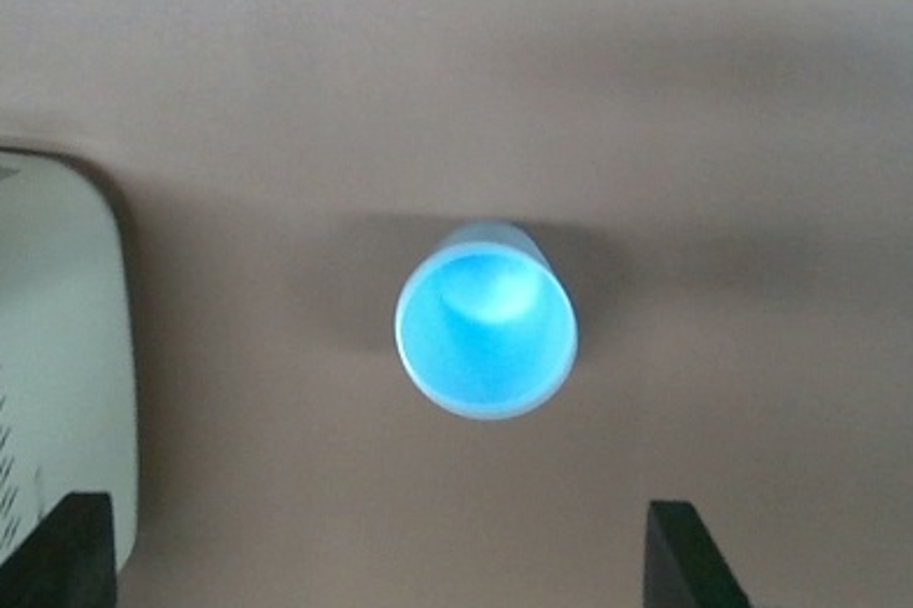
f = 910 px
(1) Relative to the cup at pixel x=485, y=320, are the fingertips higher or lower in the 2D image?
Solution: lower
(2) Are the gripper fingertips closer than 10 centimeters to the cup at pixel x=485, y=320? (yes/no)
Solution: no
